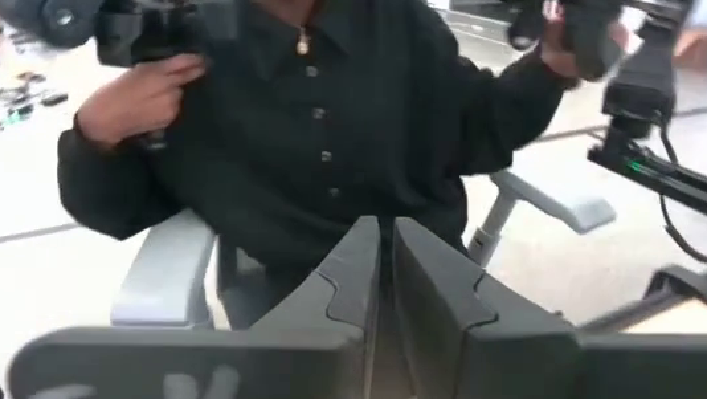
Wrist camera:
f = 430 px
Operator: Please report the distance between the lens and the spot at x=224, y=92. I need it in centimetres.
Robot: Around 45.6 cm
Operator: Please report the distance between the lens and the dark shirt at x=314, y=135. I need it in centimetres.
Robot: Around 48.4 cm
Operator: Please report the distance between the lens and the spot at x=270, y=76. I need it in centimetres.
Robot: Around 46.2 cm
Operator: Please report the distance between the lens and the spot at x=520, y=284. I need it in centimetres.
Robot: Around 168.0 cm
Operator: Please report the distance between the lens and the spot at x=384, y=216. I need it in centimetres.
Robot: Around 54.4 cm
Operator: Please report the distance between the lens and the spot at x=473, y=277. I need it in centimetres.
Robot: Around 7.3 cm
